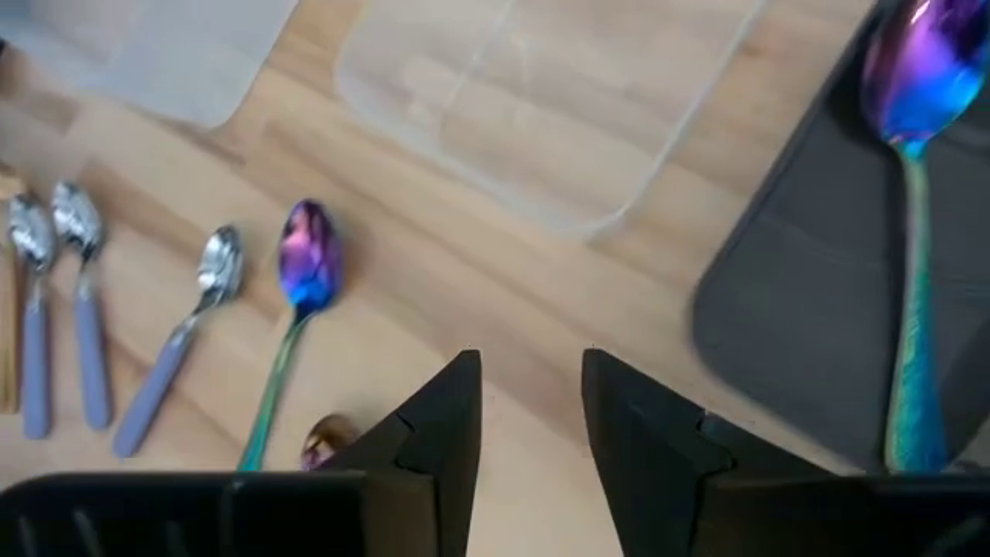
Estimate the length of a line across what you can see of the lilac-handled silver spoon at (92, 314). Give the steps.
Physical size ≈ 15.9 cm
Edges: (71, 184), (110, 421)
Apparent size = √((110 − 71)² + (421 − 184)²) = 240 px
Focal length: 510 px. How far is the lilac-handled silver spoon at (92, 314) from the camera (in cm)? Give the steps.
Depth = focal length × physical size / apparent size = 510 × 15.9 / 240 = 33.8 cm
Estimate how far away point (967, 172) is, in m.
0.214
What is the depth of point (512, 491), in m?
0.253
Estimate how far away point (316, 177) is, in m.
0.302
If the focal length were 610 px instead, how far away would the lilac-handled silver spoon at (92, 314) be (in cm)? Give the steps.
Depth = focal length × physical size / apparent size = 610 × 15.9 / 240 = 40.4 cm
